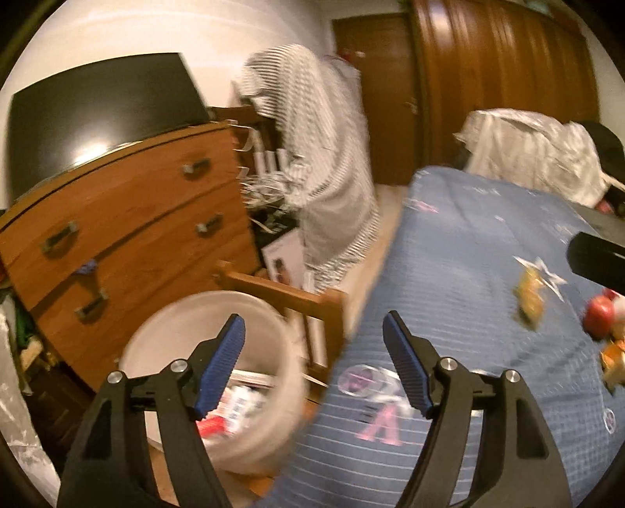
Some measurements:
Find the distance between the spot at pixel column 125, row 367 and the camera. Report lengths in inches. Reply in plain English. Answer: The spot at pixel column 125, row 367 sits 8.7 inches from the camera.
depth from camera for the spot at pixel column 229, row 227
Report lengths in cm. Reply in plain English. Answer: The estimated depth of the spot at pixel column 229, row 227 from the camera is 78.4 centimetres.
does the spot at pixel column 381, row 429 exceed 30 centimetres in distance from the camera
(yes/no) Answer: no
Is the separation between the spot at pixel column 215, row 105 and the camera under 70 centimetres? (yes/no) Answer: no
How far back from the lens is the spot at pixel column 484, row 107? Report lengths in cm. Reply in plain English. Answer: The distance between the lens and the spot at pixel column 484, row 107 is 128.6 centimetres.
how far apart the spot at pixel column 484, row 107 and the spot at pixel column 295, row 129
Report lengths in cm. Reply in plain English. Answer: The actual distance between the spot at pixel column 484, row 107 and the spot at pixel column 295, row 129 is close to 159.5 centimetres.
